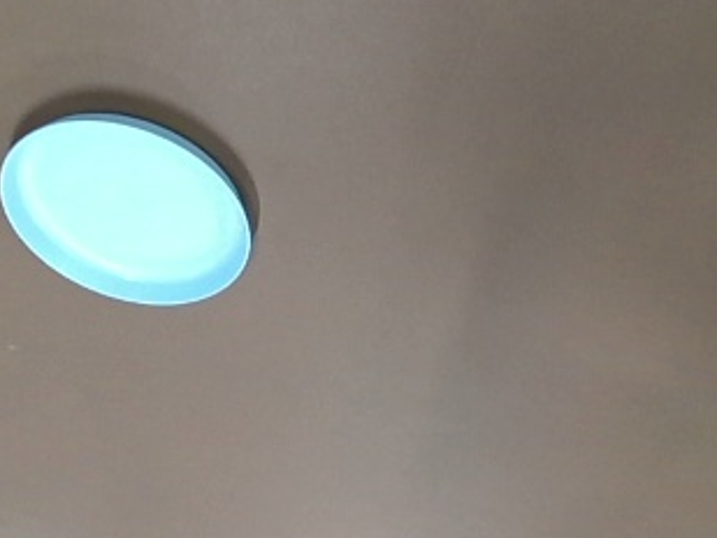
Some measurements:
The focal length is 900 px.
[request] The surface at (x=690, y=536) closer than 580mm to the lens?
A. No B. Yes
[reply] A
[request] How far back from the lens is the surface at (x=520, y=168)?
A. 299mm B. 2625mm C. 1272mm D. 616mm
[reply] D
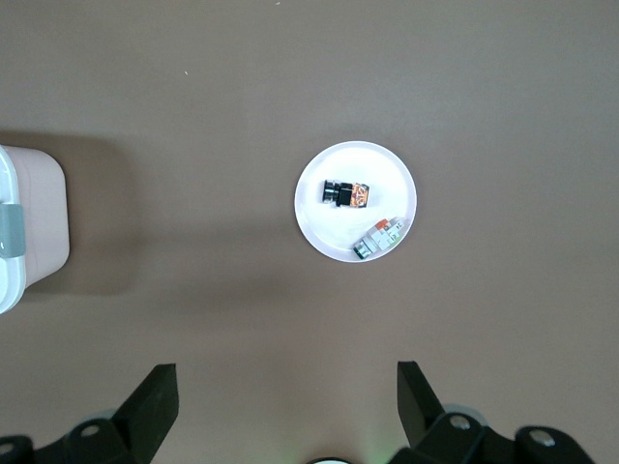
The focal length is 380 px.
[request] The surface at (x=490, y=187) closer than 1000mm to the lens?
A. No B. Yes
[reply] B
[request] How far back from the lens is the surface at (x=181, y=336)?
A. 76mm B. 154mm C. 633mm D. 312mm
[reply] C
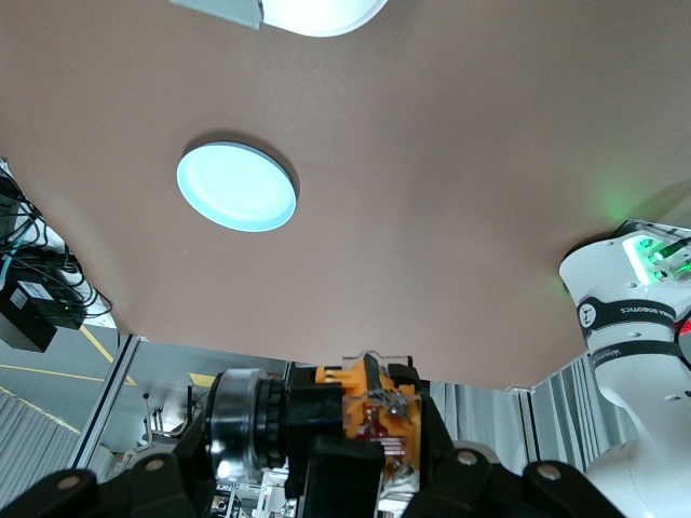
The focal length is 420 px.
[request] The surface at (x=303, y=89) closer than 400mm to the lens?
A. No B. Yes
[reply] A
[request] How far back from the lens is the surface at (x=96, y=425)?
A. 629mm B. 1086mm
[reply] B
